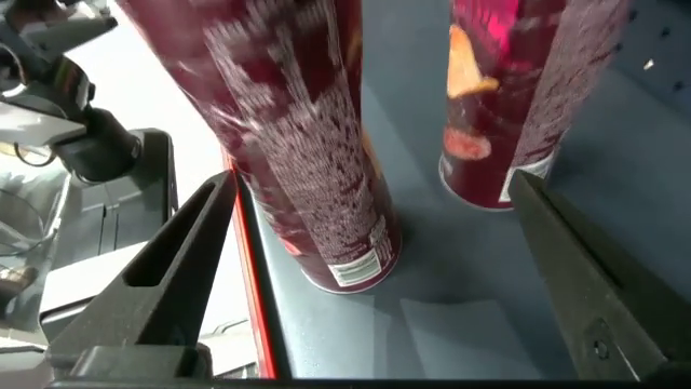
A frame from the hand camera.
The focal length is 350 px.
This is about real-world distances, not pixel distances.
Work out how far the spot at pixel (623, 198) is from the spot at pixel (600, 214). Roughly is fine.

18 millimetres

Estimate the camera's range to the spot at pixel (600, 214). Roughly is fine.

203 millimetres

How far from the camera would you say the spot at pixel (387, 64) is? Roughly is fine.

311 millimetres

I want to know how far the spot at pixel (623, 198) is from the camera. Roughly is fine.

206 millimetres

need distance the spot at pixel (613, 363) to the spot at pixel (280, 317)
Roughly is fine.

179 millimetres

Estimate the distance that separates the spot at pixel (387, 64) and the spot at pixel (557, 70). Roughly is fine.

200 millimetres

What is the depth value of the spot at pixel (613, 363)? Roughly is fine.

73 millimetres

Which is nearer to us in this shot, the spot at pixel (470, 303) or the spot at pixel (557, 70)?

The spot at pixel (557, 70)

